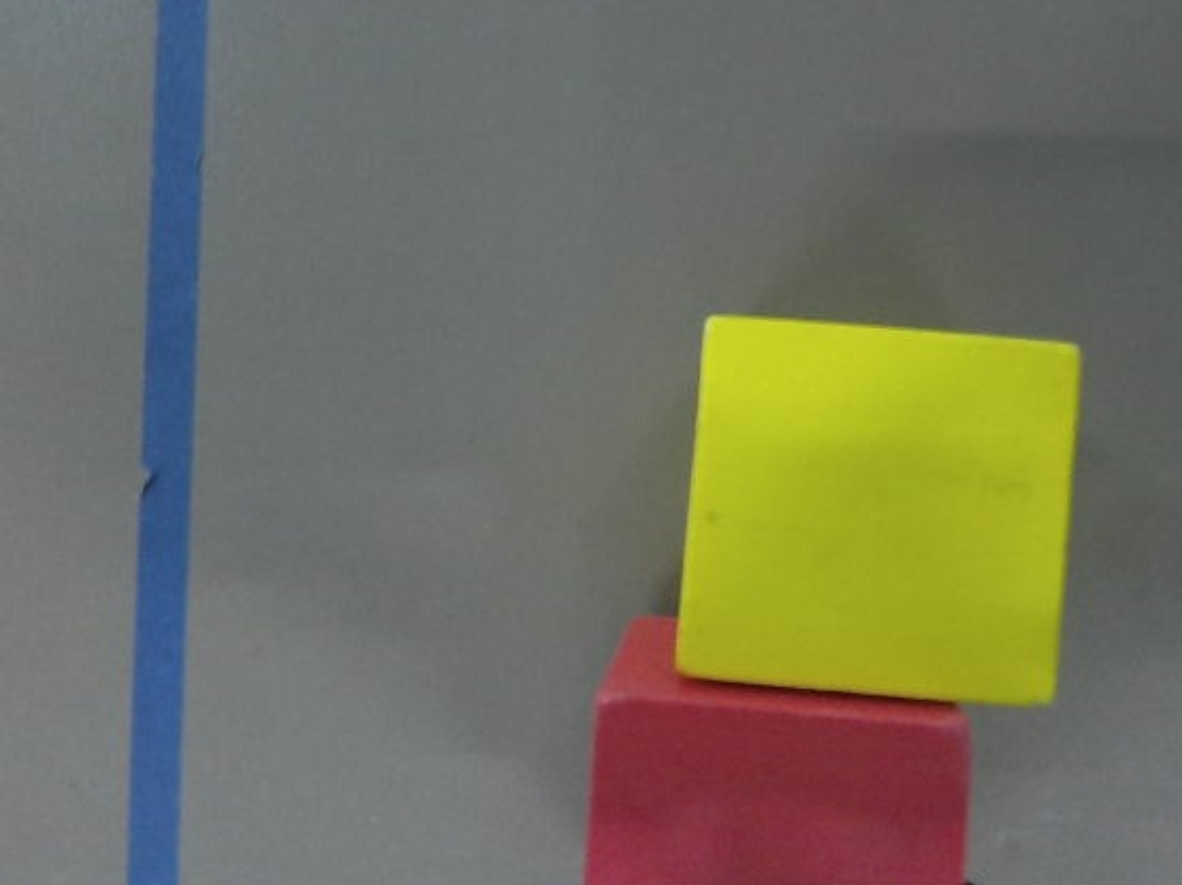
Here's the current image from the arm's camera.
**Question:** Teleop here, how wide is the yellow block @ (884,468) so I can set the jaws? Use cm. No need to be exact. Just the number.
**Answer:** 5

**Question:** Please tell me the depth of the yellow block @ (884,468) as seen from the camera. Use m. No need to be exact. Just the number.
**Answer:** 0.14

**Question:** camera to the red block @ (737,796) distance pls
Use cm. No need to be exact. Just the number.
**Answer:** 13

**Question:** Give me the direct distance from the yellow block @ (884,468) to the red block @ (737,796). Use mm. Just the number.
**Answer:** 48

